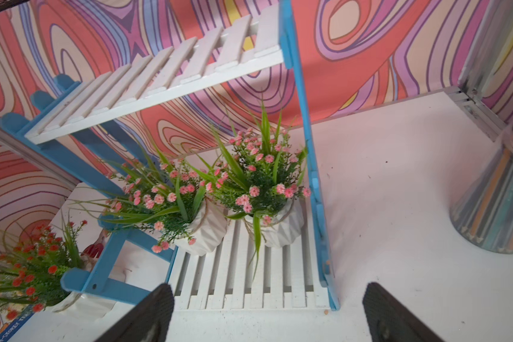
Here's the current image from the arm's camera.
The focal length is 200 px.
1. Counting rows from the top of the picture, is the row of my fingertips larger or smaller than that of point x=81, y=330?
Smaller.
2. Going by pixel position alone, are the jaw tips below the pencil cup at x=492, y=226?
Yes.
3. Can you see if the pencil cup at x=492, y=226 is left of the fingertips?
no
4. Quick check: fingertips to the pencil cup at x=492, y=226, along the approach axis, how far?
5.1 in.
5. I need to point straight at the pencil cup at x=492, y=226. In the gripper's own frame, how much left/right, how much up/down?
10.3 in right, 2.5 in down.
